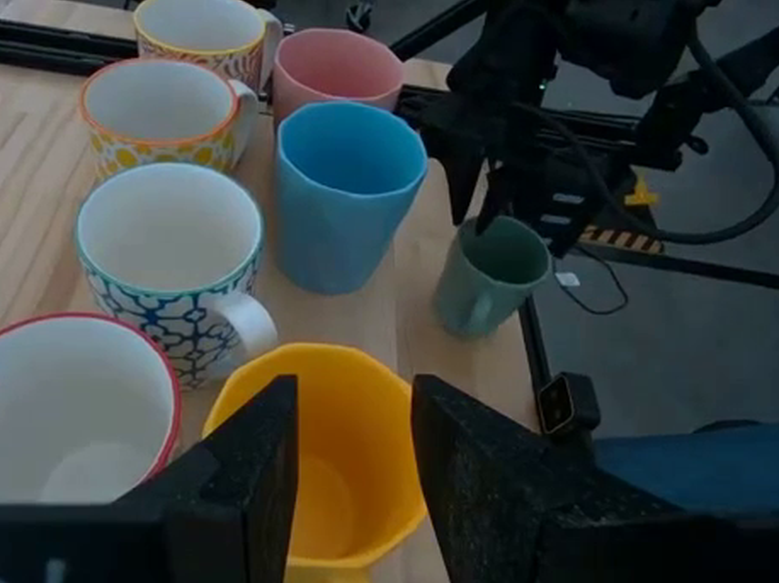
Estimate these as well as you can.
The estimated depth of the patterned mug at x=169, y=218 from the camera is 0.267 m.
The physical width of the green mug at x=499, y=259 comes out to 0.119 m.
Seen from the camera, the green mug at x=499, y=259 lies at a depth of 0.534 m.
